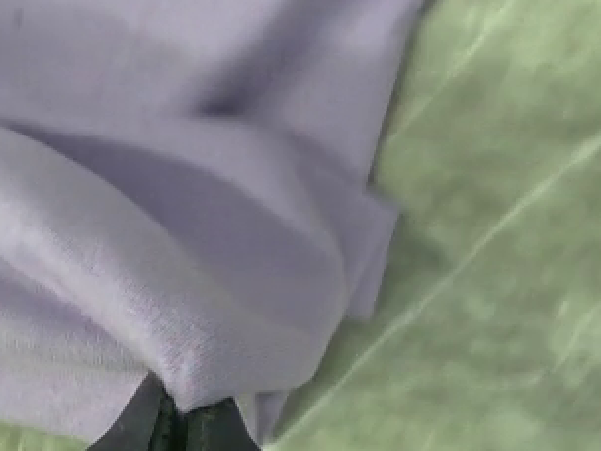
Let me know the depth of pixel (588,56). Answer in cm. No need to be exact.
21 centimeters
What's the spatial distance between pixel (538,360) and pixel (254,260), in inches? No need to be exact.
3 inches
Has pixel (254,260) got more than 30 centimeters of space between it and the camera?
no
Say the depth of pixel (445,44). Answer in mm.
222 millimeters
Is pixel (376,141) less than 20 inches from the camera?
yes
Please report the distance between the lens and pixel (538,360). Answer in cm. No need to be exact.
23 centimeters
